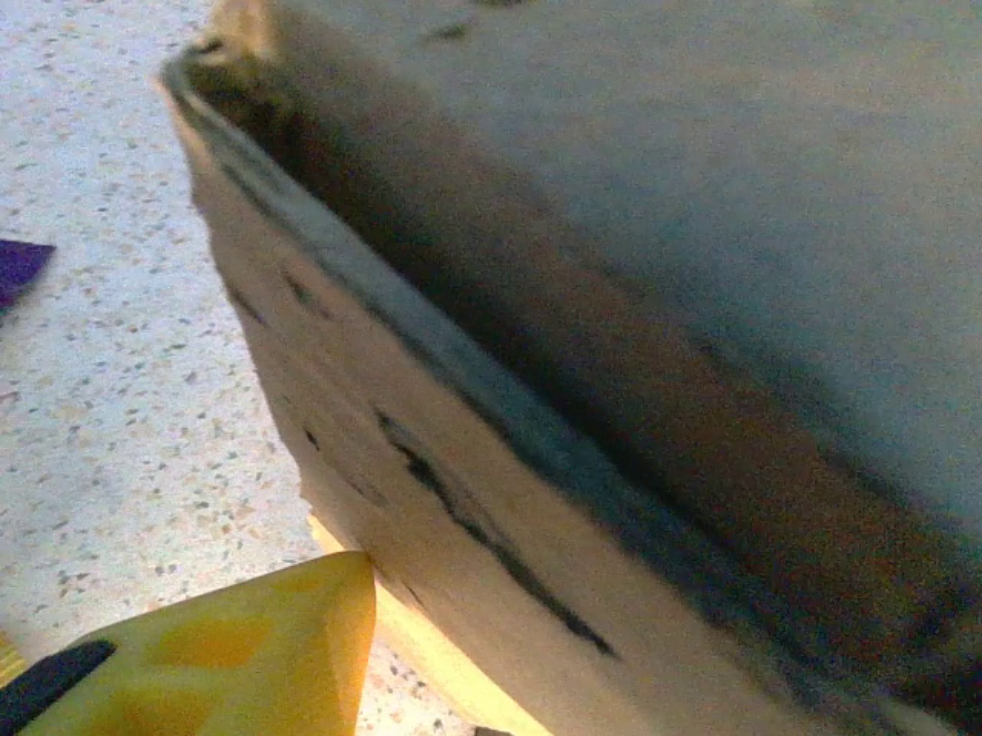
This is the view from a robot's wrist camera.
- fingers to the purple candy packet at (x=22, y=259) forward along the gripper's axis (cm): 10.7
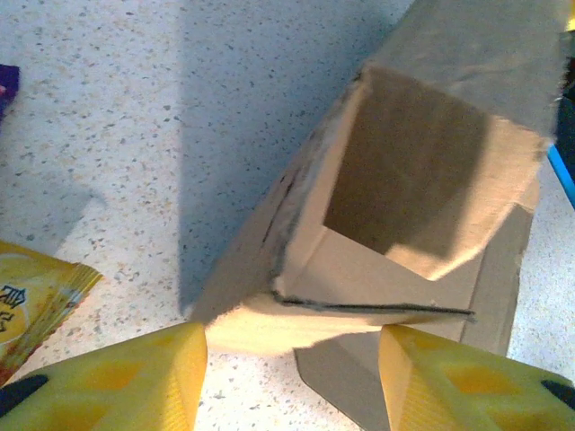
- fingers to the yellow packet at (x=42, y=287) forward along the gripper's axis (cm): 5.7
